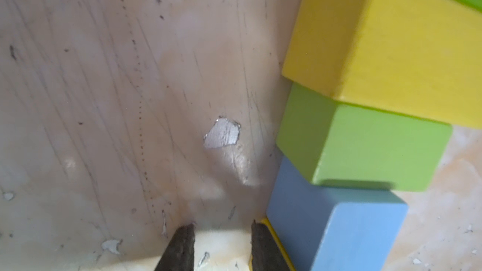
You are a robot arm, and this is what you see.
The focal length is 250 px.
> Where does the yellow cube seen at 392,48 sit laterally compared with the fingertips (cm)? Answer in JSON. Count right as positive.
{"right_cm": 4.2}
> Along the gripper's own up/down axis, how far is the yellow cube seen at 392,48 from the gripper's pointing line (cm)? Answer in JSON. Use signs: + is up.
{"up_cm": 7.1}
> Quick one: depth of the yellow cube seen at 392,48 (cm)? Answer in JSON.
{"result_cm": 6.1}
